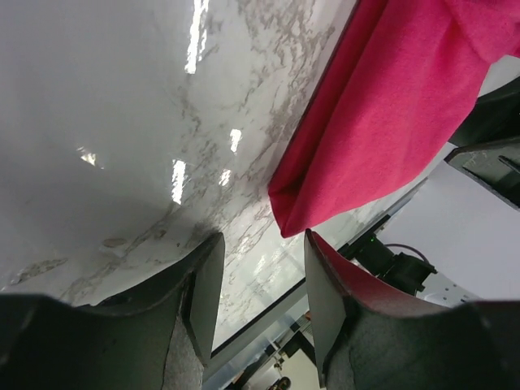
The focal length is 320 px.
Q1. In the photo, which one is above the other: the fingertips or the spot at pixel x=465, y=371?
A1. The fingertips.

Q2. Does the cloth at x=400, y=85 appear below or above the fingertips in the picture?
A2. Above.

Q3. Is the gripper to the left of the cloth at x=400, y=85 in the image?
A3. Yes.

